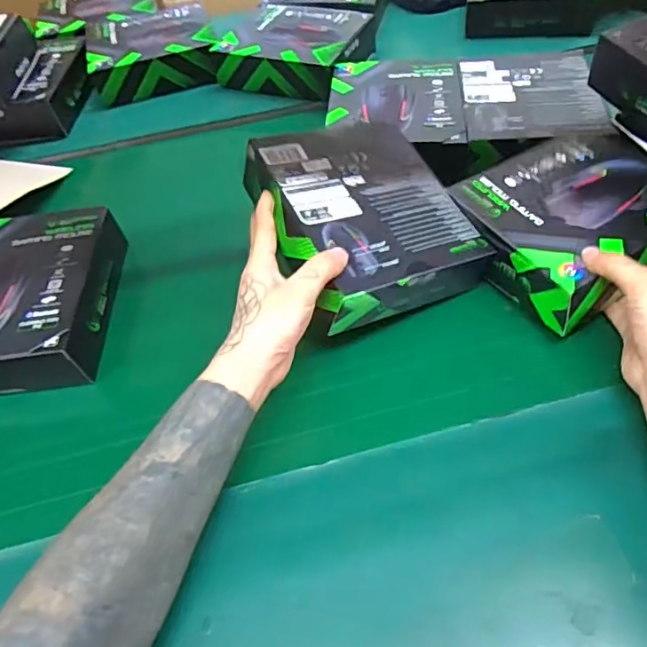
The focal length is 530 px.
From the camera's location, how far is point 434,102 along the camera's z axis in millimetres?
602

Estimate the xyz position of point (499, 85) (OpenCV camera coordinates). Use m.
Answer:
(0.208, -0.281, 0.608)

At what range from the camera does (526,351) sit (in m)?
0.446

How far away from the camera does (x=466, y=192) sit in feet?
1.574

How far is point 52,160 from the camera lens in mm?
746

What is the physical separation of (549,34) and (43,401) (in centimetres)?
81.1

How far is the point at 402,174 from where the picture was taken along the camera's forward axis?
48.7 cm

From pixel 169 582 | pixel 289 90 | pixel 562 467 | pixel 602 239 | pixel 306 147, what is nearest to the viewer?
pixel 169 582

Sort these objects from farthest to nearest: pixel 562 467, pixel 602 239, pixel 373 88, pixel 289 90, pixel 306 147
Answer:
pixel 289 90 → pixel 373 88 → pixel 306 147 → pixel 602 239 → pixel 562 467

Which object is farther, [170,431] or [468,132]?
[468,132]

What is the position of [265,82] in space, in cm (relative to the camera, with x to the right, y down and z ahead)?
(-7.8, -33.1, 73.0)

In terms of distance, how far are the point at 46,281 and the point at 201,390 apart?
0.767 ft

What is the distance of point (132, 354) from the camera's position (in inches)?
23.35

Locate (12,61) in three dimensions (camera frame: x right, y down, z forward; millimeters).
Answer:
(-398, -338, 711)

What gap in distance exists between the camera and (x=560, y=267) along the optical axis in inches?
16.24

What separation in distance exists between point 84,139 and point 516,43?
2.055 ft

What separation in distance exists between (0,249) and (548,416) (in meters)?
0.521

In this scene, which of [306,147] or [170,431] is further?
[306,147]

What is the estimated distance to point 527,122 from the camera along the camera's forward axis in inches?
22.17

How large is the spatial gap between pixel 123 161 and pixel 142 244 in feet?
0.463

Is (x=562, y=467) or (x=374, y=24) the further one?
(x=374, y=24)

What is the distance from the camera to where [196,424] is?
1.163ft

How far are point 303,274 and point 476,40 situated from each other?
58.9cm
